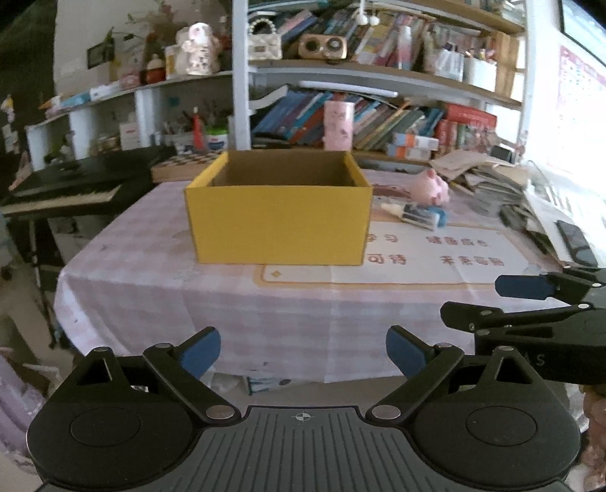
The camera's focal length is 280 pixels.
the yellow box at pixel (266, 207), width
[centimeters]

Maybe 23.8cm.

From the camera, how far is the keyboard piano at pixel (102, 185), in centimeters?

69.0cm or so.

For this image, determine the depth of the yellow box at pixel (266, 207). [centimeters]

34.8cm from the camera.

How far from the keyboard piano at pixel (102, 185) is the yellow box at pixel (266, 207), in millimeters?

Straight line: 694mm.

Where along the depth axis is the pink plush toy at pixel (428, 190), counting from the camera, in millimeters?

Maybe 549mm.

